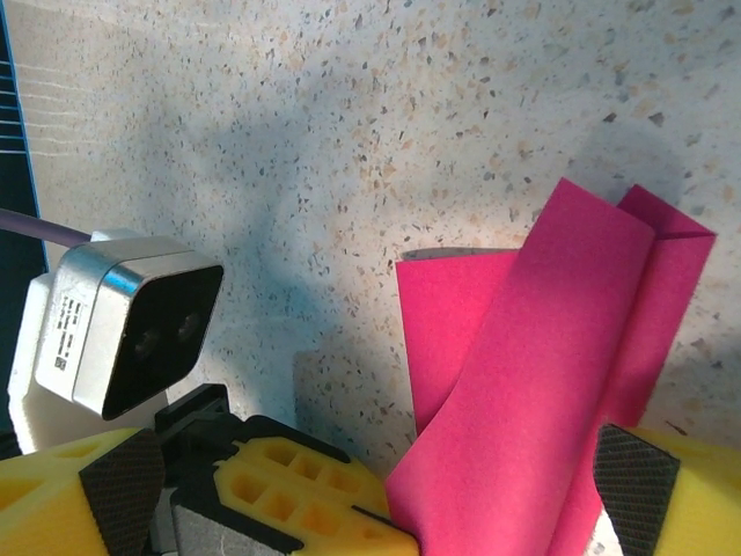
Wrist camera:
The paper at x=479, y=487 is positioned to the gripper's right.
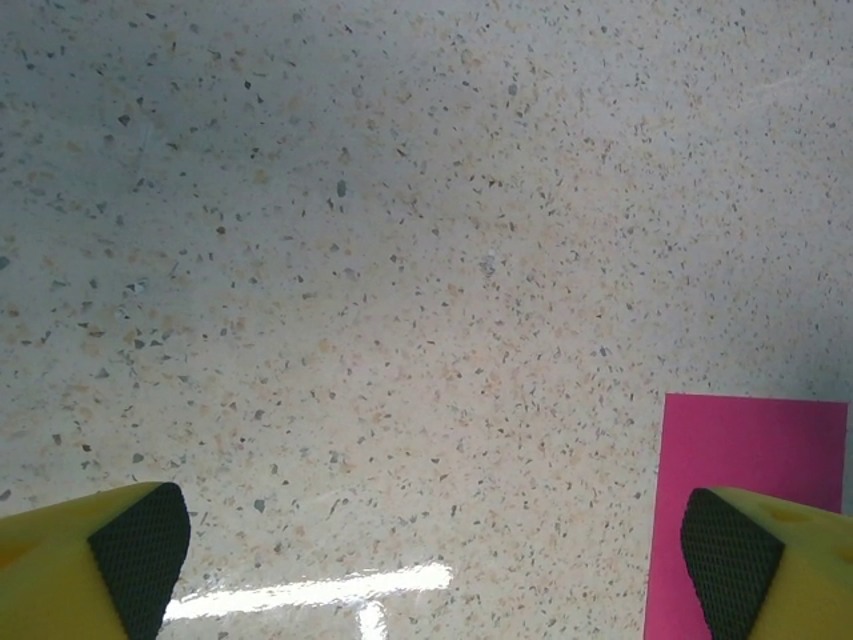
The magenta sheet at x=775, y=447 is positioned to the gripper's right.
